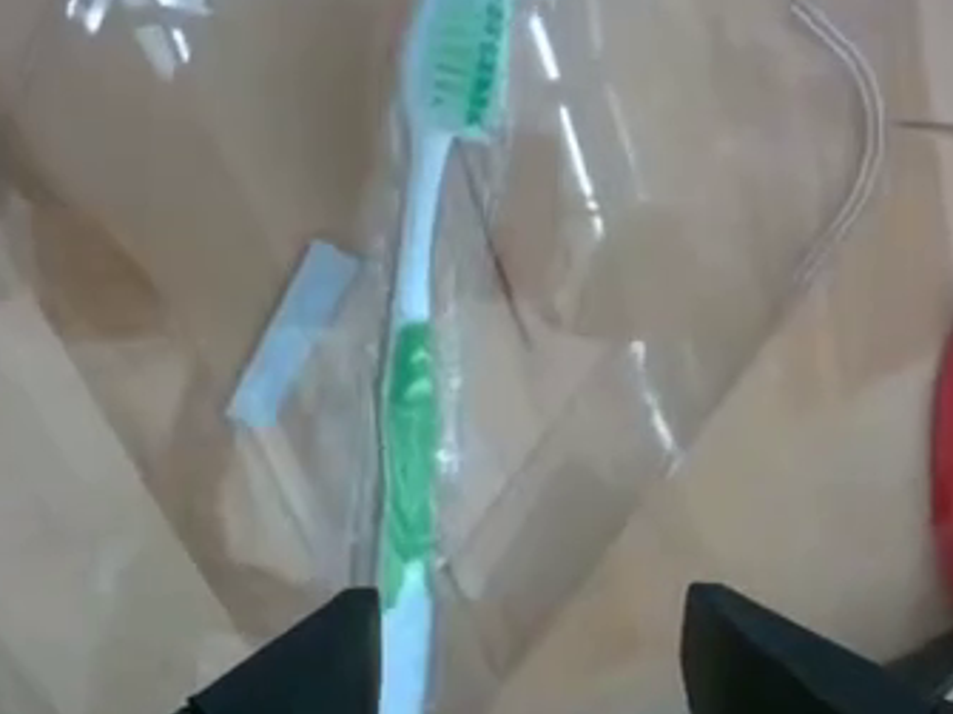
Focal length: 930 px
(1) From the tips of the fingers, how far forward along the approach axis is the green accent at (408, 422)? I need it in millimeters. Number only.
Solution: 86
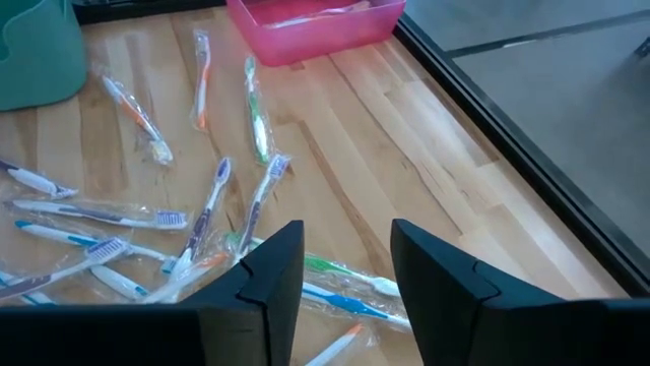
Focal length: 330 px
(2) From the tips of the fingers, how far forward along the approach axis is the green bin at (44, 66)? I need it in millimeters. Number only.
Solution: 293
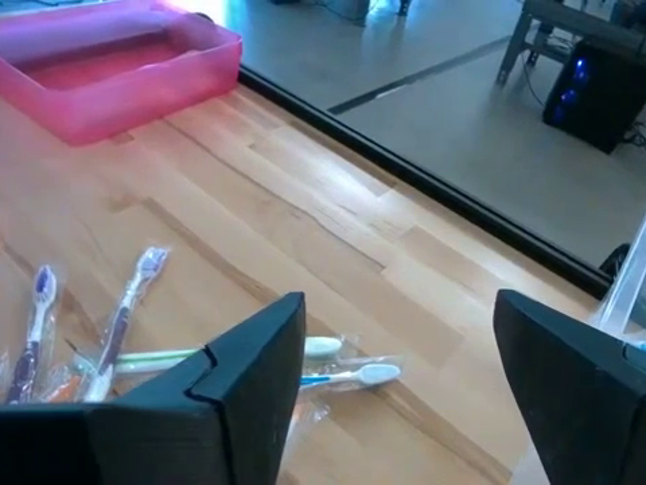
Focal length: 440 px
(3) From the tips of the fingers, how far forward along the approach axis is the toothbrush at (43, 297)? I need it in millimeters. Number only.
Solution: 193
